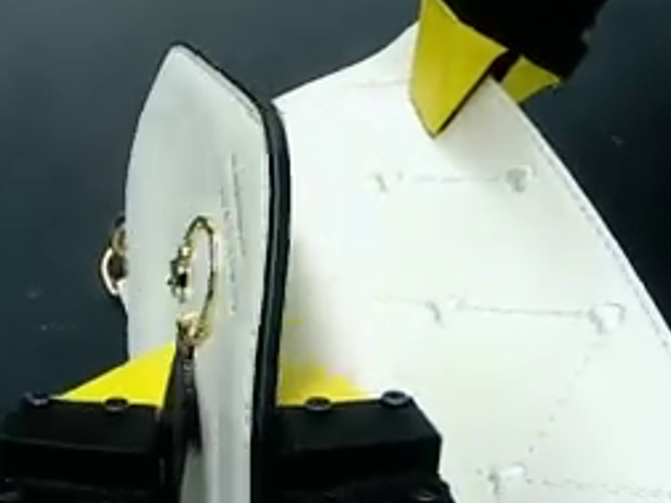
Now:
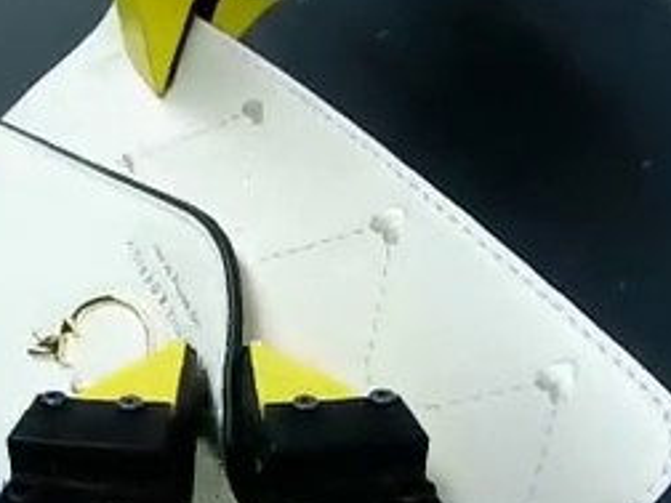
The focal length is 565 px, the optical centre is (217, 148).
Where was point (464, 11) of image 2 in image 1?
out of view
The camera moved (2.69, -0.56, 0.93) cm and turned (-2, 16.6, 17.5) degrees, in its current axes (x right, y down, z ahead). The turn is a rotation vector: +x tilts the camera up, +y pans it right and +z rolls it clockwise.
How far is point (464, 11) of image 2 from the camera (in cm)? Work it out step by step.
Match in image 1: out of view, so can't triangulate
Depth by eye ≈ 20.9 cm
